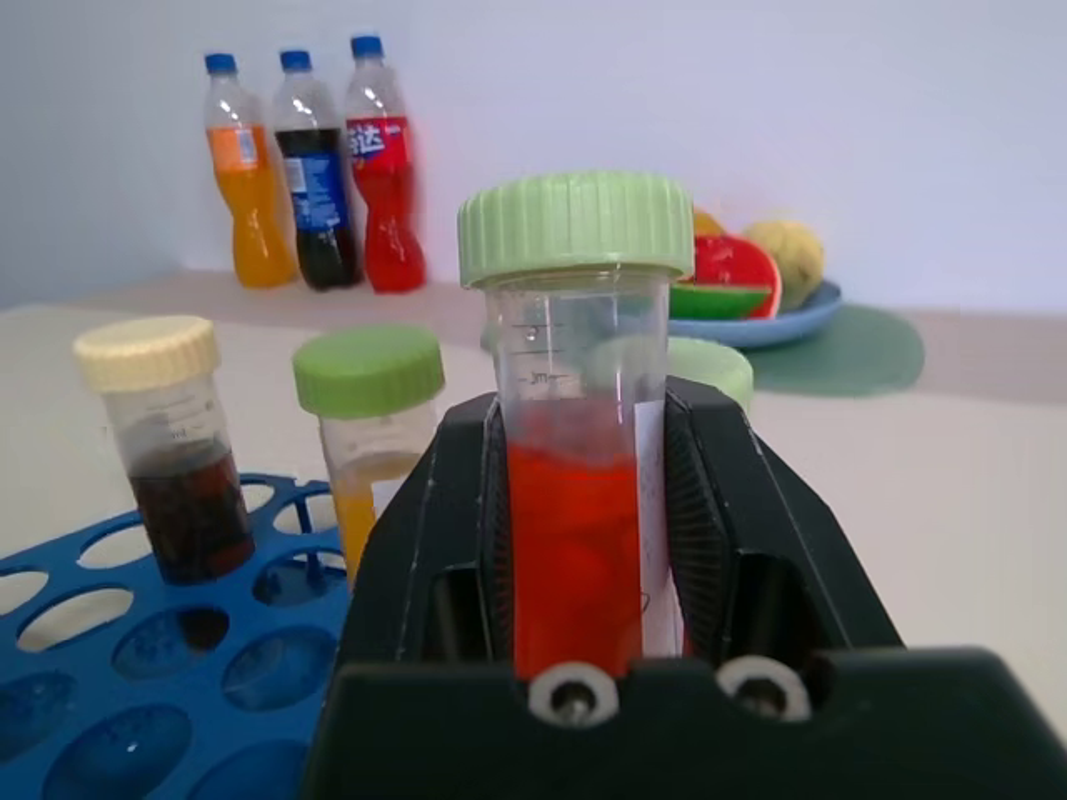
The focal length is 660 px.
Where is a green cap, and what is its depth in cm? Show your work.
Position in the image: (372, 370)
Edge pixels: (295, 382), (440, 360)
Apparent span = √((440 − 295)² + (382 − 360)²) = 147 px
True span ≈ 3.4 cm
Distance from the camera = focal length × true span ÷ apparent span = 660 × 3.4 ÷ 147 = 15.3 cm
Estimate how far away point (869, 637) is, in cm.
6.5
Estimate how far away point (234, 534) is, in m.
0.20
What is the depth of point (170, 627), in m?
0.18
